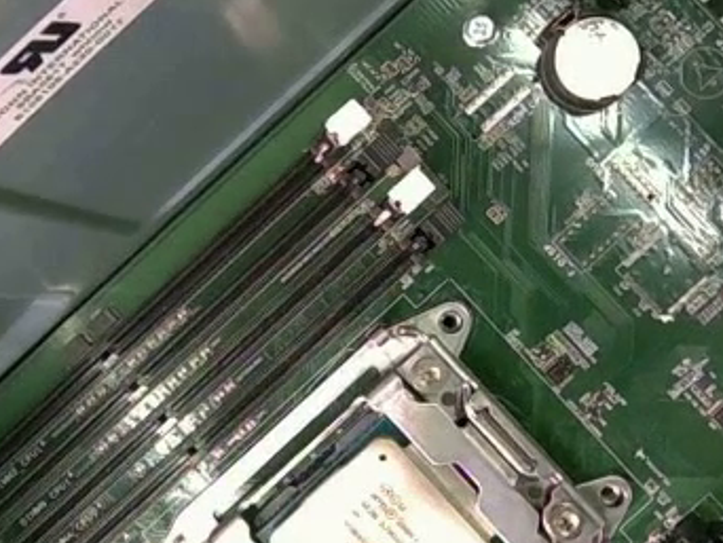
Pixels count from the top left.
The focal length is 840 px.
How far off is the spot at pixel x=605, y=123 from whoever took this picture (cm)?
20.3 cm.

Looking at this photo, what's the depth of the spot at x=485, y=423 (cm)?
19.5 cm.

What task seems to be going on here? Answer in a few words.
Working on a computer motherboard

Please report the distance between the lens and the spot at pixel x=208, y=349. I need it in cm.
19.9 cm.

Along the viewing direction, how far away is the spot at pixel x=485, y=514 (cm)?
19.4 cm.

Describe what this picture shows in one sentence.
A close view from above of a green circuit board inside a metal case, with a processor in a metal socket frame, a row of long dark memory slots with black and white latches, and a round silver coin battery.

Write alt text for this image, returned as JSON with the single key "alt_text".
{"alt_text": "Green computer motherboard with a processor socket, memory slots and a round coin battery, beside a grey metal panel"}

